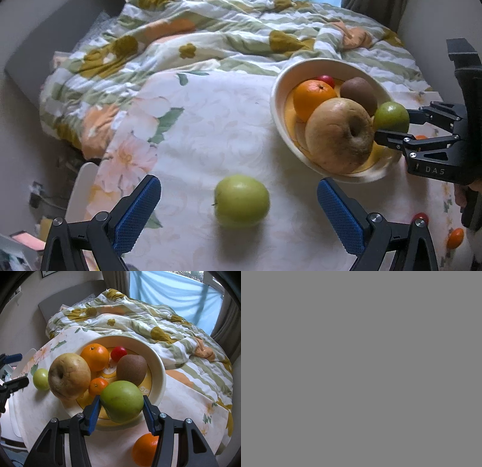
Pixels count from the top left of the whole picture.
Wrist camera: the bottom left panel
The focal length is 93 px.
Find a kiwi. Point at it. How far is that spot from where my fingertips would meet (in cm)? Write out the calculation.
Where the fingertips would meet: at (121, 399), depth ≈ 12.9 cm
Kiwi: at (131, 369), depth ≈ 14.4 cm
Ahead = object depth − fingertip depth = 14.4 − 12.9 = 1.5 cm
Right of the fingertips ≈ 1.6 cm
Down from the fingertips ≈ -4.4 cm
Total distance = √(ahead² + right² + down²) = √(1.5² + 1.6² + (-4.4)²) = 4.9 cm
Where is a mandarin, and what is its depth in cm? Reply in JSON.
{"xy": [98, 386], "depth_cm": 13.9}
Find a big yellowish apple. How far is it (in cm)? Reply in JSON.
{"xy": [69, 375], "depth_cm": 10.3}
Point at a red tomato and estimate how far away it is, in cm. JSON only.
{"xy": [118, 353], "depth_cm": 18.5}
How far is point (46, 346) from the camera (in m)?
0.279
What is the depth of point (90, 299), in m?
0.940
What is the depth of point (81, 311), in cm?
75.7
